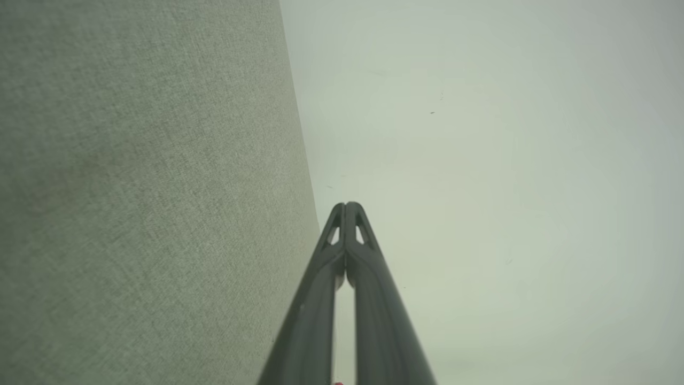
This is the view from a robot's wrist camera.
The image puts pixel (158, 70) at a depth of 156 mm.
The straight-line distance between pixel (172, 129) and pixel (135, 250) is 79 mm.
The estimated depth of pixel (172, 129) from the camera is 166 mm.
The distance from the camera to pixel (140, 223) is 143 mm.
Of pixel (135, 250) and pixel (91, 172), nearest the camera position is pixel (91, 172).
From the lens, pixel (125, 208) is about 135 mm away.
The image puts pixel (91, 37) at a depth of 117 mm.
